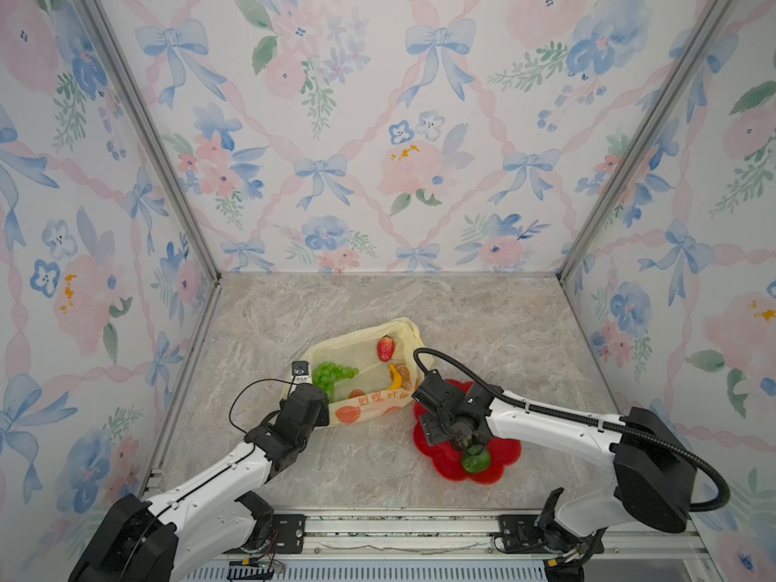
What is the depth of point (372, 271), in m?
1.251
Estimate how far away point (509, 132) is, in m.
0.913
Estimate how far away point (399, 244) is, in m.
1.181
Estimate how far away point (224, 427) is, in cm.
90.4
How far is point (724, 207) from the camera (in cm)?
70.5
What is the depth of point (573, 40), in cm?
76.4
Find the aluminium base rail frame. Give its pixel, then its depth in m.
(330, 547), 0.743 m
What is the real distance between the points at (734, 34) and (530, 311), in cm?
71.1
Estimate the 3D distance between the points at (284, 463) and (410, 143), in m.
0.798
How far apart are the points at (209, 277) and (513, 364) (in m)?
1.003
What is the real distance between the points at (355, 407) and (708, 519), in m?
0.749
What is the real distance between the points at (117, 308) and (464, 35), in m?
0.933
